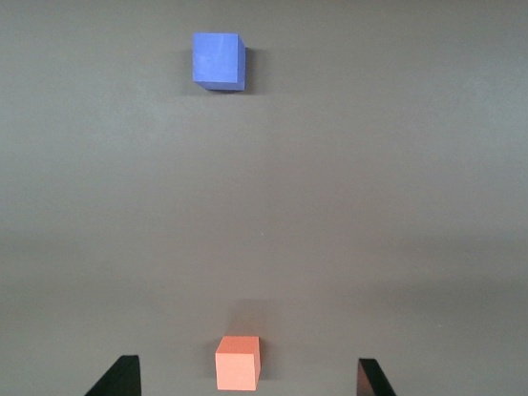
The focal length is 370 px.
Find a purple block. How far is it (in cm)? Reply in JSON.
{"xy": [219, 62], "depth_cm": 47.8}
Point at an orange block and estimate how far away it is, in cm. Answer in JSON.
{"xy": [238, 363], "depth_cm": 56.8}
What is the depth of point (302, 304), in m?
0.602
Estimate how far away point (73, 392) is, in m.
0.664
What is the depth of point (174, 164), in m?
0.572
